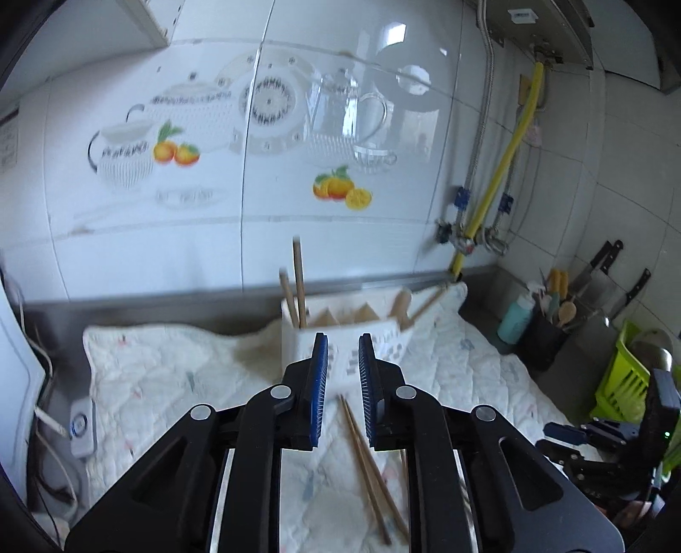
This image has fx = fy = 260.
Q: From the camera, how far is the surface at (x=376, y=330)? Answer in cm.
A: 32.6 centimetres.
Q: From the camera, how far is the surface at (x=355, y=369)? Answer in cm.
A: 35.3 centimetres.
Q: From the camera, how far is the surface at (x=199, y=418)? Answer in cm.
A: 6.0 centimetres.
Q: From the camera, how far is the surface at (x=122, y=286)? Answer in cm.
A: 29.7 centimetres.
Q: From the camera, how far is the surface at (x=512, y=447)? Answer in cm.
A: 4.6 centimetres.
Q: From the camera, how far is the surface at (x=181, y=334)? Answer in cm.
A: 33.7 centimetres.
